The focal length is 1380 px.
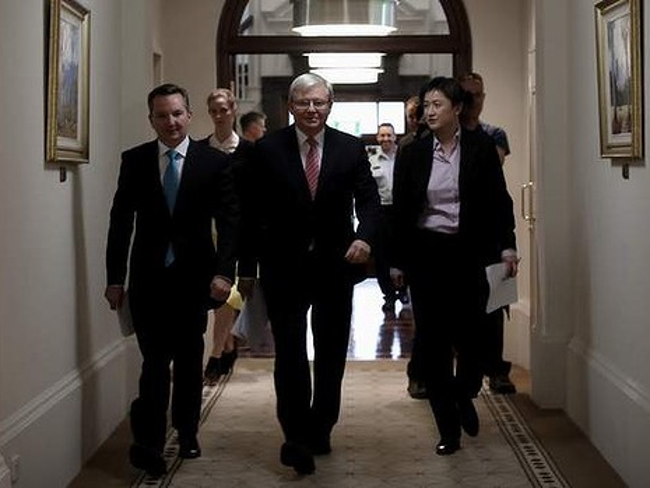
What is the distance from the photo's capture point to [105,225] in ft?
24.0

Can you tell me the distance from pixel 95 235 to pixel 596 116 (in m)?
2.60

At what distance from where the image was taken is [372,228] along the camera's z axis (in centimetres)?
635

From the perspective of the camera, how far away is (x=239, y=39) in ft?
35.4

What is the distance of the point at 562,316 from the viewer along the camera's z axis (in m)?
7.82

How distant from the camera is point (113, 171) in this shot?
24.9 ft

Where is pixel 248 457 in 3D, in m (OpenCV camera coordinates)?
(-0.37, 1.03, 6.63)

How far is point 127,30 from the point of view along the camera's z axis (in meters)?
7.97

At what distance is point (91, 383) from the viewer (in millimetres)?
6752

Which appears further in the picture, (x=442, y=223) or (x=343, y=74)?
(x=343, y=74)

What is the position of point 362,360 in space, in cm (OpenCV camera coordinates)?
(28, 87, 1031)

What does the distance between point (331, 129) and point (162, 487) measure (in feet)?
5.98

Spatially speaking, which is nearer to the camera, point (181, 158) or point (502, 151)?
point (181, 158)

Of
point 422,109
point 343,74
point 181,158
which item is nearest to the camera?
point 181,158

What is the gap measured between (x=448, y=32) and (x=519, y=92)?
0.77 meters

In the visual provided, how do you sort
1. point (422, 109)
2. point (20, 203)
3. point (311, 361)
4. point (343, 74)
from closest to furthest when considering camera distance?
point (20, 203) → point (422, 109) → point (311, 361) → point (343, 74)

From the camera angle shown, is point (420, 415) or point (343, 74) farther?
point (343, 74)

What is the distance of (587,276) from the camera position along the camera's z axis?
721 centimetres

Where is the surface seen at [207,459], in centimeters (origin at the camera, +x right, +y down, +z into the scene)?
(-56, 103, 660)

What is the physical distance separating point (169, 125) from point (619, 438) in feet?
8.14

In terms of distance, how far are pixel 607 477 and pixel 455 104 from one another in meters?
1.91

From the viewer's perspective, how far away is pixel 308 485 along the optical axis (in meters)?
5.97

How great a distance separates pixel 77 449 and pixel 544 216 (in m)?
3.03
